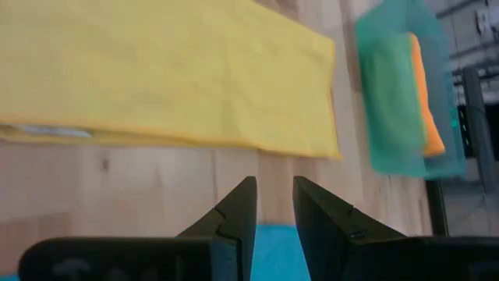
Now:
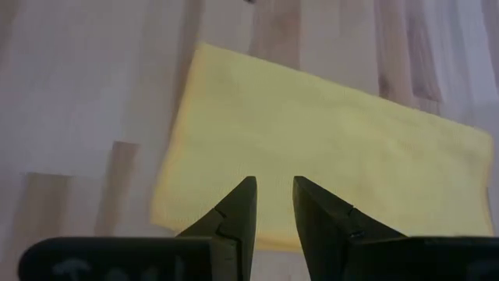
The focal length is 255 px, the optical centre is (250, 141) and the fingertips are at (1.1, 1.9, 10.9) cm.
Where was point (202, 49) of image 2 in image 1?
out of view
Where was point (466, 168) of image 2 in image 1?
[316, 69]
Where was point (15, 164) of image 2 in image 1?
out of view
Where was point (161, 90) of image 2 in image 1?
out of view
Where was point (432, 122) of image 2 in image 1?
[289, 26]
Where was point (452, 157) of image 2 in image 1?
[305, 59]
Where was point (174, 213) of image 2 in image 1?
out of view
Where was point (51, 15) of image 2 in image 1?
out of view
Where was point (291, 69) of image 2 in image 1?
out of view
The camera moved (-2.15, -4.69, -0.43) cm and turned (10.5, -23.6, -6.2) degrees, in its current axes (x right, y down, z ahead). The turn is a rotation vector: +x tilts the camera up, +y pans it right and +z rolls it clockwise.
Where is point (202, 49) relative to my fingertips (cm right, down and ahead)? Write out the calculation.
Match in image 1: out of view, so can't triangulate
Depth by eye: about 20.5 cm
Right of the camera = (x - centre x) * depth / focal length = (202 - 250) * 20.5 / 255 = -3.9 cm
Down from the camera = (y - centre y) * depth / focal length = (49 - 141) * 20.5 / 255 = -7.4 cm
Offset = (right, down, depth) - fingertips = (-3.9, -7.4, 20.5) - (1.1, 1.9, 10.9) = (-5.0, -9.3, 9.6) cm
Would closing now pinch that exact spot? no
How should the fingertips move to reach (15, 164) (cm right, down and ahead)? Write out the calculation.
Match in image 1: out of view, so can't triangulate
Depth by eye: about 15.1 cm
Right of the camera: about -14.1 cm
Down from the camera: about 1.4 cm
Offset = (right, down, depth) - fingertips = (-14.1, 1.4, 15.1) - (1.1, 1.9, 10.9) = (-15.2, -0.5, 4.2) cm
Would closing now pinch that exact spot? no
